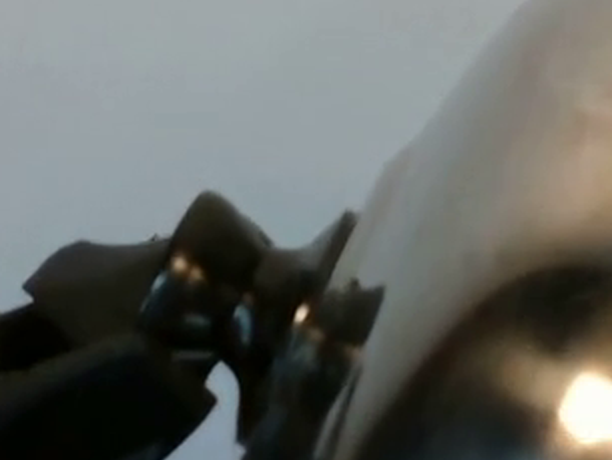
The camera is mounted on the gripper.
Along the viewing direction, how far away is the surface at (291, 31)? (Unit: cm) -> 66 centimeters.
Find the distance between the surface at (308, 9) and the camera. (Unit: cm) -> 65 centimeters.
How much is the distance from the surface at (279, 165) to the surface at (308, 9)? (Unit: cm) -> 11 centimeters.
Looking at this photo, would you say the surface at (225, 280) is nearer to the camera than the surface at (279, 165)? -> Yes.
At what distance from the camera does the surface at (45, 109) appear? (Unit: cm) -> 73 centimeters.
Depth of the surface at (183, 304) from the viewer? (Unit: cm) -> 28 centimeters.
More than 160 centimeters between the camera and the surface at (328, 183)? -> No.
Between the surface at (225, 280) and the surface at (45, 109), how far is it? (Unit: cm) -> 49 centimeters.
